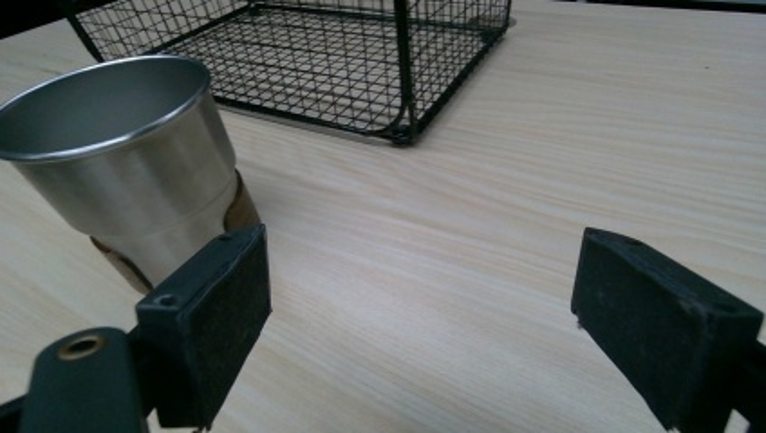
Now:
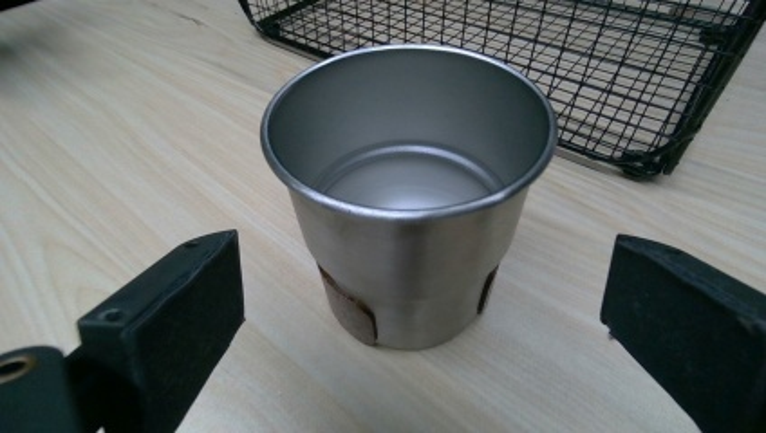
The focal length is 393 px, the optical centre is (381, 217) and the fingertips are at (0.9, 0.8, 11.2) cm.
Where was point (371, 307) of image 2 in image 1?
[124, 255]
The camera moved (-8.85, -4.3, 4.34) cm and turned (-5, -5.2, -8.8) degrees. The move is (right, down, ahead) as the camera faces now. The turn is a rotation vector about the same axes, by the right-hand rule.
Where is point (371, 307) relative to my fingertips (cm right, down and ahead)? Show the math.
In image 1: (124, 255)
Lens distortion: small
With the camera's turn undone = (124, 255) rotated by (5, 5.2, 8.8) degrees = (172, 185)
Parallax in x = 172 - 371 = -199 px
Pixels from centre = 172 - 381 = -209 px
Depth = (focal length * move right - pixels from centre * move ahead) / parallax = (393 * (-8.85) - (-209) * 4.34) / (-199) = (-3478.05 - (-907.06)) / (-199) = -2570.99 / (-199) = 12.9 cm
Right of the camera = (x - centre x) * depth / focal length = (371 - 381) * 12.9 / 393 = -0.3 cm
Down from the camera = (y - centre y) * depth / focal length = (307 - 217) * 12.9 / 393 = 3.0 cm
From the fingertips = (right, down, depth) - fingertips = (-0.3, 3.0, 12.9) - (0.9, 0.8, 11.2) = (-1.2, 2.2, 1.7) cm
Between the fingers? no
